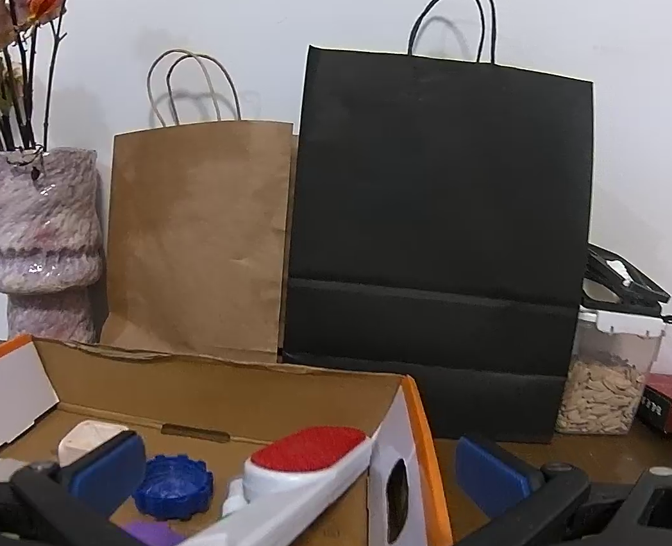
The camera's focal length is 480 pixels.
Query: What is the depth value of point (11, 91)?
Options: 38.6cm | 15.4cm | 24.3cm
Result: 38.6cm
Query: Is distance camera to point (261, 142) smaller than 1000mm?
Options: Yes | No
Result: Yes
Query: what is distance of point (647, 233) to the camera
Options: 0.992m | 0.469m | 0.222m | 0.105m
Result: 0.469m
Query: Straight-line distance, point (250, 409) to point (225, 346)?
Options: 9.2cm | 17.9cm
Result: 9.2cm
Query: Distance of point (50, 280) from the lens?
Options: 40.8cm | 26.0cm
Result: 40.8cm
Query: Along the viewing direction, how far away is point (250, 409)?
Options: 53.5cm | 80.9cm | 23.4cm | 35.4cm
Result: 35.4cm
